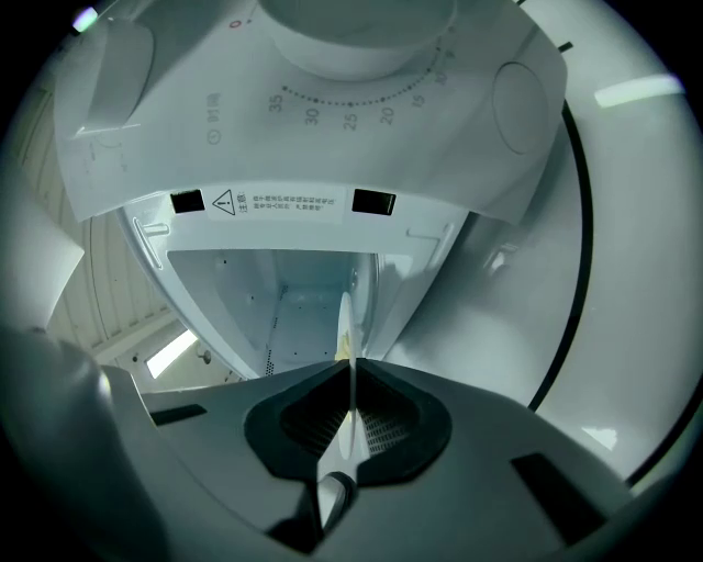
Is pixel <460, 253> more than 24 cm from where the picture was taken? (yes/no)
no

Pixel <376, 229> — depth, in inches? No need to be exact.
4

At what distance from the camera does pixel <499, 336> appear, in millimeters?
82

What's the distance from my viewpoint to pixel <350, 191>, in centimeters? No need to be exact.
8

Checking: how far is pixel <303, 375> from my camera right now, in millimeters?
79

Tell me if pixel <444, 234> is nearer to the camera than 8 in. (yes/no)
yes

